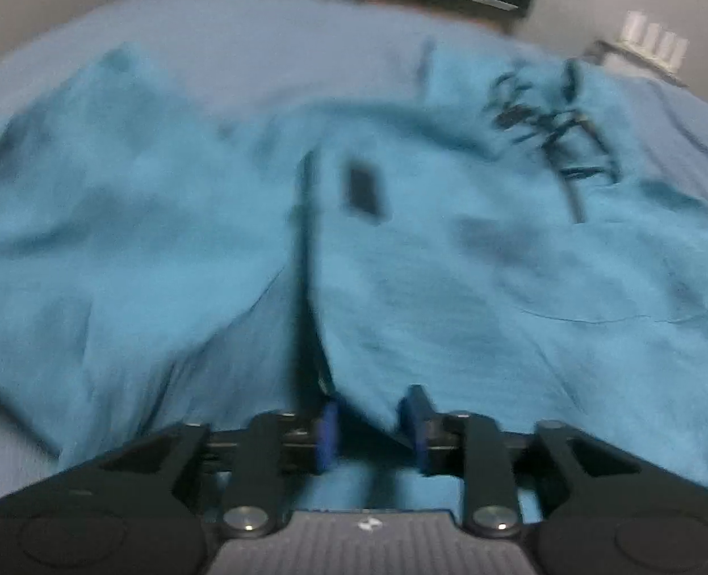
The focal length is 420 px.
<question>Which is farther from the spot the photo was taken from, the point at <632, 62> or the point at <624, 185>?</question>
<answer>The point at <632, 62>.</answer>
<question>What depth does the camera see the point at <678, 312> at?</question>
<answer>29.9 cm.</answer>
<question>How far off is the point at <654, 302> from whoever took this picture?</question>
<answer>30.3 cm.</answer>
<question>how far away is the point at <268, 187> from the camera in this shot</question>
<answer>27.9 cm.</answer>
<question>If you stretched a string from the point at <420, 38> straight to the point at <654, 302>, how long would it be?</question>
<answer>53.8 cm.</answer>
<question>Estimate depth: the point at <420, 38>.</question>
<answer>60.4 cm.</answer>
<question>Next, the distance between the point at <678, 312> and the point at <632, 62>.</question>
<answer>151.1 cm.</answer>
